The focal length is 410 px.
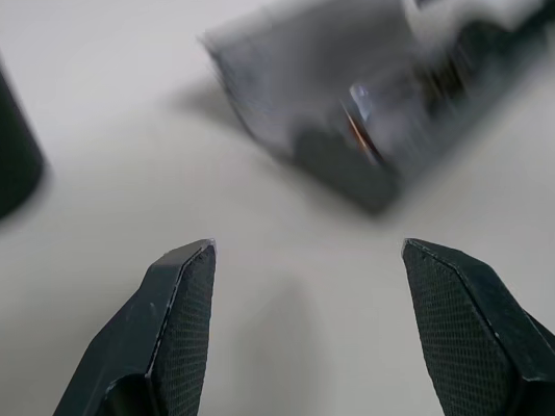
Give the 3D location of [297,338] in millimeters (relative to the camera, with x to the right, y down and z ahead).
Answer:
(6, 41, 127)

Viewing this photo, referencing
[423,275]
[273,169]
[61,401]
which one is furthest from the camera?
[273,169]

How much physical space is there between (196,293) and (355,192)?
108 mm

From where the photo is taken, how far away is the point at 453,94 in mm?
201

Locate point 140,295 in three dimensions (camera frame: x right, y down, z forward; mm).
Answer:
(-23, 15, 69)

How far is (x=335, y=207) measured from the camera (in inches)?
6.79

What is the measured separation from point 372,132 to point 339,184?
31 mm

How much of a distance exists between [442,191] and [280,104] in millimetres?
89

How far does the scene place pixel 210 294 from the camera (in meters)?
0.095

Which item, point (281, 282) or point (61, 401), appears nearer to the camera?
point (61, 401)

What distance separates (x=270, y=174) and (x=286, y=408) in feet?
0.338

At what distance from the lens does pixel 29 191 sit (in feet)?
0.579

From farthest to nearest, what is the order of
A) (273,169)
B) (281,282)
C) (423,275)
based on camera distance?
(273,169) > (281,282) > (423,275)

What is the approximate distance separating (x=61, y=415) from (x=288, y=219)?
4.77 inches

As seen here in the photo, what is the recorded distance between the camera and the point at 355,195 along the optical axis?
17.6cm

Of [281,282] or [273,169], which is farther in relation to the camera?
[273,169]

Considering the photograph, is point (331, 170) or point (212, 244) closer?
point (212, 244)

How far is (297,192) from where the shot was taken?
0.178 metres

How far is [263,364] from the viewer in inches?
4.64

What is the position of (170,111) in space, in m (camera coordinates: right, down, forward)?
(-0.055, -0.049, 0.211)

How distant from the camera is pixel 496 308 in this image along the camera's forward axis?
0.068 metres

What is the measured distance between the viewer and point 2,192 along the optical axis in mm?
166

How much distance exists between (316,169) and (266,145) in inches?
1.12
